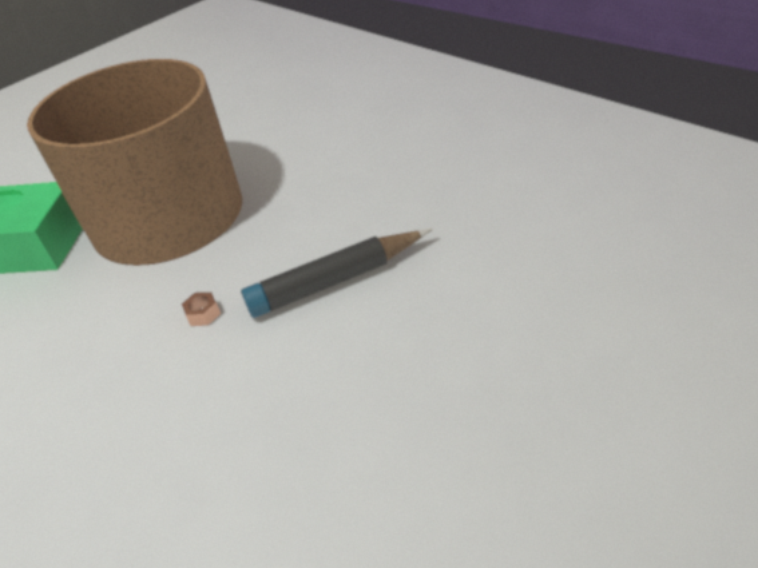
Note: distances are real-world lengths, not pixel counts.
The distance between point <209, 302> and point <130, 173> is 8cm.
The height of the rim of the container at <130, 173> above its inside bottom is 8cm.
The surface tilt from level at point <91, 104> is 89 degrees.
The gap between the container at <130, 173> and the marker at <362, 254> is 6cm.
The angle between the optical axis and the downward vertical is 48 degrees.
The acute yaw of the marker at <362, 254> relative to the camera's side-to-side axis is 24 degrees.
